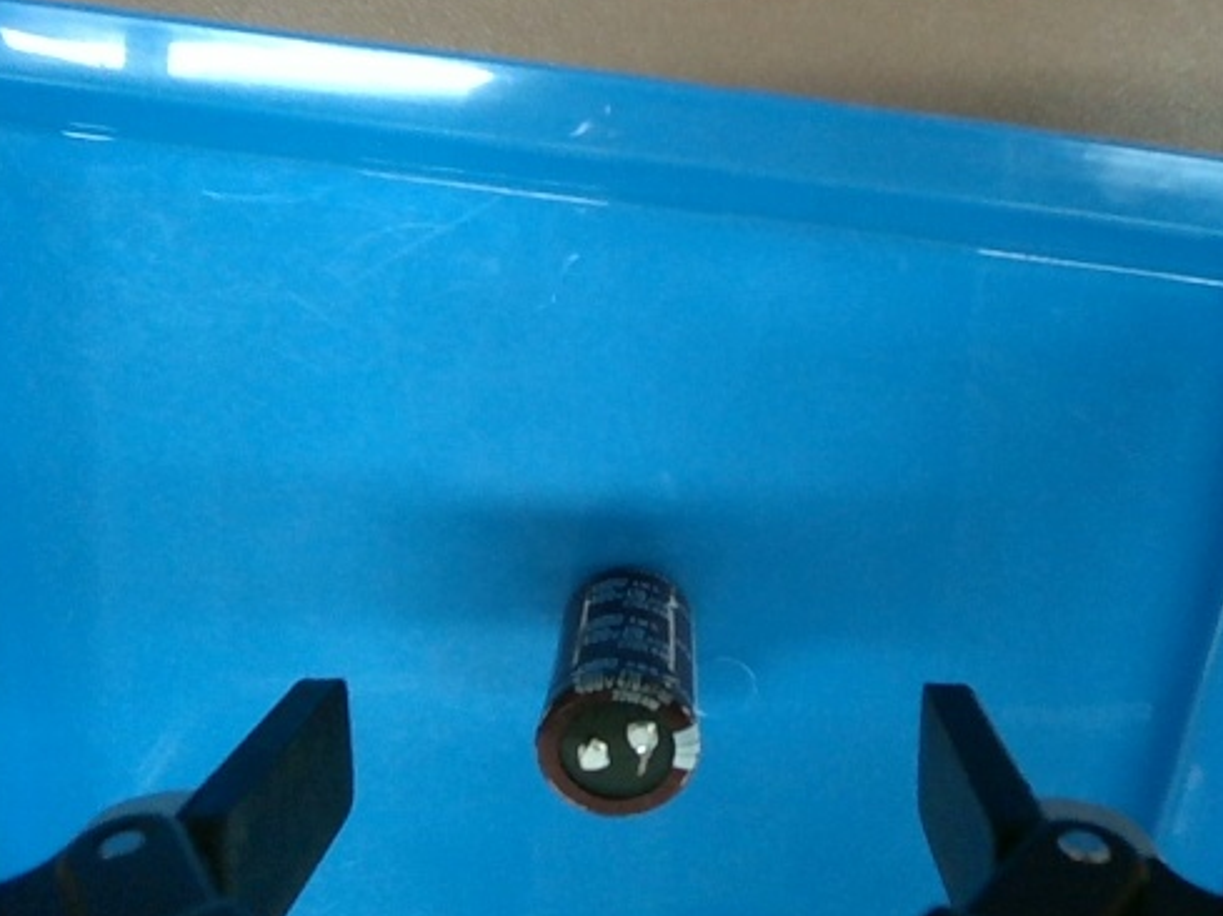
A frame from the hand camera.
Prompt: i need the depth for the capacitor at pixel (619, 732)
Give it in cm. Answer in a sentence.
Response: Measured from the camera, the capacitor at pixel (619, 732) is 17.7 centimetres away.

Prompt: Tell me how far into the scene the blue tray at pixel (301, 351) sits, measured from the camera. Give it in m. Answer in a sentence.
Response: The blue tray at pixel (301, 351) has a depth from the camera of 0.205 metres.

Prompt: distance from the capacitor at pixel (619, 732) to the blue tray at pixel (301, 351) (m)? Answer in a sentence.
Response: The Euclidean distance from the capacitor at pixel (619, 732) to the blue tray at pixel (301, 351) measures 0.103 metres.

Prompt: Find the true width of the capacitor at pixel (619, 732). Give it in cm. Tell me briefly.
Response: Width-wise, the capacitor at pixel (619, 732) comes in at 2.6 centimetres.

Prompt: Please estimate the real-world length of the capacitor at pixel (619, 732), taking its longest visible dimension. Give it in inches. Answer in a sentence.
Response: At full length, the capacitor at pixel (619, 732) measures close to 2.0 inches.

